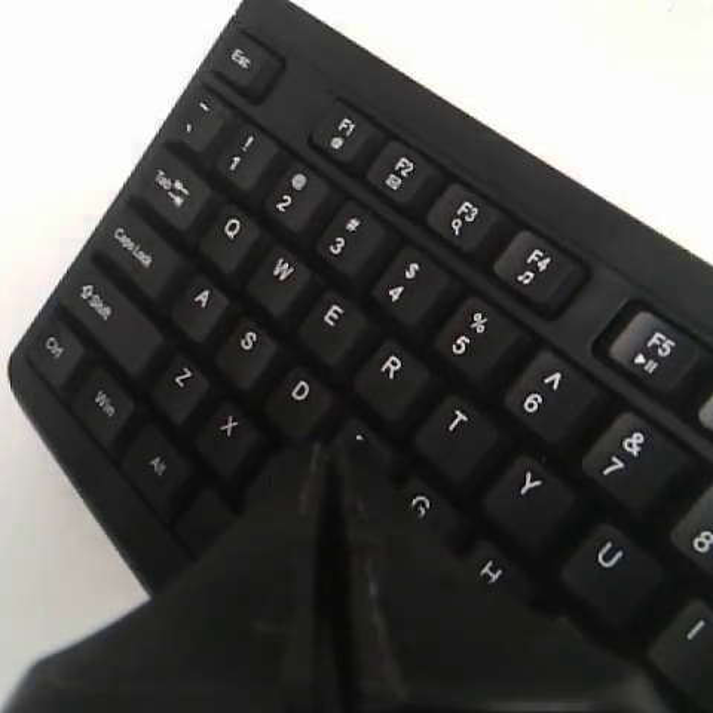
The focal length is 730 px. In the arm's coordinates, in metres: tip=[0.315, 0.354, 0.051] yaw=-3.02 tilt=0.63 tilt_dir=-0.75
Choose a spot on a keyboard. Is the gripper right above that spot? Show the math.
Keyboard: at (326, 260)
Where the gripper would land: (409, 502)
Error right in the picture ≈ -0.022 m
Error up in the picture ≈ 0.056 m
Picture right, in the arm's axes = (cos(yaw), sin(yaw)) = (cos(-3.02), sin(-3.02)) = (-0.993, -0.121)
Picture up, in the arm's axes = (-sin(yaw), cos(yaw)) = (0.121, -0.993)
Move = error right * picture right + error up * picture up = -0.022 * (-0.993, -0.121) + 0.056 * (0.121, -0.993) = (0.029, -0.053) m
Goal = tip + move = (0.315, 0.354) + (0.029, -0.053) = (0.344, 0.301) m
Distance to move = sqrt(0.029^2 + (-0.053)^2) = 0.060 m
Lined up (within 0.02 m)? 0.060 >= 0.02, so no
